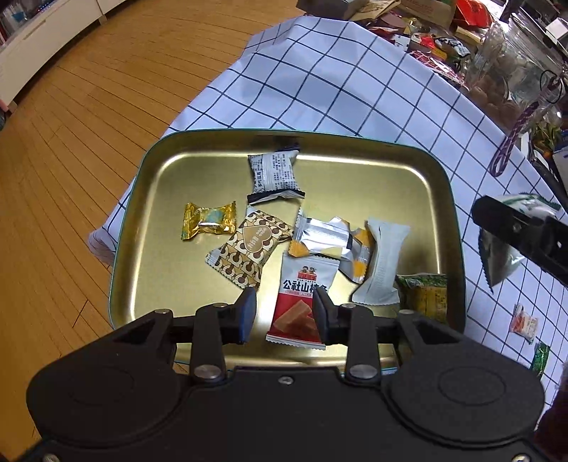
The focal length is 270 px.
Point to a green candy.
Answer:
(539, 359)

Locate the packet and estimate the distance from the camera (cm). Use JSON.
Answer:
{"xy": [497, 259], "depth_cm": 11.9}

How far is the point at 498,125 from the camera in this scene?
0.924 ft

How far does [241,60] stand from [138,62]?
2.579 ft

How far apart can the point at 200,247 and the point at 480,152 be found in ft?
1.112

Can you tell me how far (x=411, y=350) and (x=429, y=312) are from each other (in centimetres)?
15.9

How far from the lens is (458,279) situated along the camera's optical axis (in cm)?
20.8

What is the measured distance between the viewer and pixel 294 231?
0.222m

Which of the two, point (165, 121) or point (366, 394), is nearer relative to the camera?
point (366, 394)

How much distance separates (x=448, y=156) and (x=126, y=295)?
1.212 feet

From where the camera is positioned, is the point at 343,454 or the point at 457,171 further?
the point at 457,171

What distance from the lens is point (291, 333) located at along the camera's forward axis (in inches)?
7.96

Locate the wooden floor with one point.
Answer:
(60, 142)

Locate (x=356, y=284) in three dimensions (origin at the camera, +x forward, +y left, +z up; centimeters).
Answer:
(22.7, -6.2, -4.7)

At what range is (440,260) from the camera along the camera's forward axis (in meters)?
0.237

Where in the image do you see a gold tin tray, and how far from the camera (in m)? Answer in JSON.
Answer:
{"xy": [355, 167], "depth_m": 0.264}

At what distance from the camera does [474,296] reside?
23.0 cm

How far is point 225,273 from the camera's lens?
21.5cm

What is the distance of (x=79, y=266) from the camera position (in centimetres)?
51.4

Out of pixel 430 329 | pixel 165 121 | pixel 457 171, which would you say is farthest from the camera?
pixel 165 121

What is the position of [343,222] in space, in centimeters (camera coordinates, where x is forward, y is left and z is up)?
(23.2, -5.0, 0.8)
